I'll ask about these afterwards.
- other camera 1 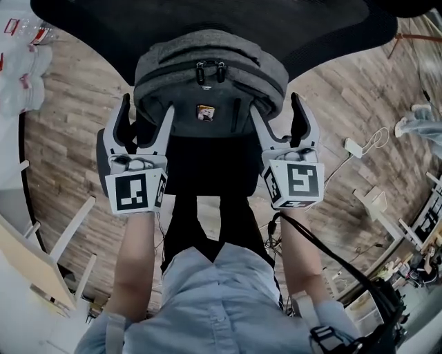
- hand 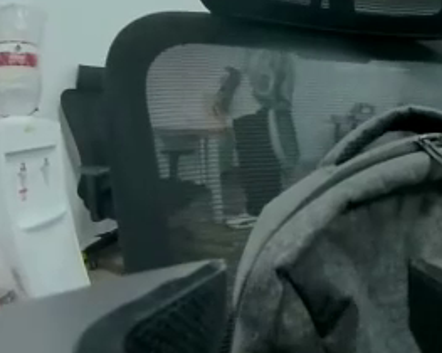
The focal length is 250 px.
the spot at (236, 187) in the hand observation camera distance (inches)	11
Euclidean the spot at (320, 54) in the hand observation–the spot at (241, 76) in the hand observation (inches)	4
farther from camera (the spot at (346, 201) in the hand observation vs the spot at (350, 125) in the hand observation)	spot at (350, 125) in the hand observation
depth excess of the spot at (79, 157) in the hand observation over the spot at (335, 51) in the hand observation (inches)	43
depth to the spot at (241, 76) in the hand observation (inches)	10
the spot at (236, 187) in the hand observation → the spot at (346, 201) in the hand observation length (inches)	6
